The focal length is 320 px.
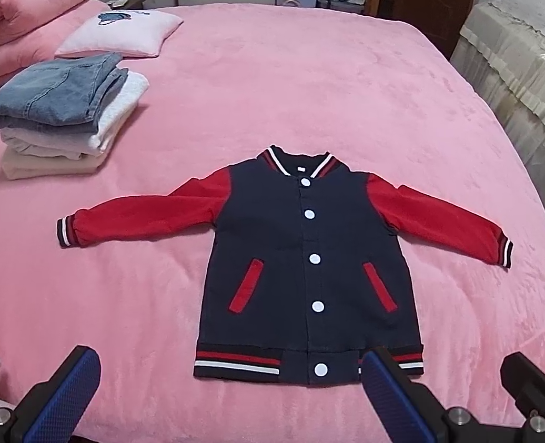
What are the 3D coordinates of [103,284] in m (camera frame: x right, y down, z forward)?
(-0.291, 0.105, 0.498)

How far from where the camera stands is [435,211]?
0.643 meters

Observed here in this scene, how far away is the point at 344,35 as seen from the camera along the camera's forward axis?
1370 millimetres

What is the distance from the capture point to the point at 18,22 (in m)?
0.894

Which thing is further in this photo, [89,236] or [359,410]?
[89,236]

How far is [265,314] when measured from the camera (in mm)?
487

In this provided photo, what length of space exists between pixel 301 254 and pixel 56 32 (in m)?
1.487

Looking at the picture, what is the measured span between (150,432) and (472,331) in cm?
56.7

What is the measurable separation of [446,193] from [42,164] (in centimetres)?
97.8

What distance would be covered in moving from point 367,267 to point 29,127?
0.782 m

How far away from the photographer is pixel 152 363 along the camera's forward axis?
42.4cm

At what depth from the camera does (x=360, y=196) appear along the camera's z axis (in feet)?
2.174

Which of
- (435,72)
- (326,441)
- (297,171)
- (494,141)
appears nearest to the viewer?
(326,441)

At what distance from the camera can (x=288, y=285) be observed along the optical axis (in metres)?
0.523

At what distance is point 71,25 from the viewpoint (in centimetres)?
114.3

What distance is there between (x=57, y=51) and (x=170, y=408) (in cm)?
141.9

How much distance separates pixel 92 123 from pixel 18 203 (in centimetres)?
27.5

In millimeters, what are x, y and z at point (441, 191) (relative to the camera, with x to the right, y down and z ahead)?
(411, -83, 714)

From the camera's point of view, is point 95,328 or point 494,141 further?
point 494,141

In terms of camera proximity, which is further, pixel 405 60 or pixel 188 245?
pixel 405 60

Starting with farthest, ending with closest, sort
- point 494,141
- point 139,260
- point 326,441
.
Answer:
point 494,141 > point 139,260 > point 326,441

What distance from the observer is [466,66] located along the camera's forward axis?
2.202 m

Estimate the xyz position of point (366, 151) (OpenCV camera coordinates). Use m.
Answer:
(0.234, -0.175, 0.772)
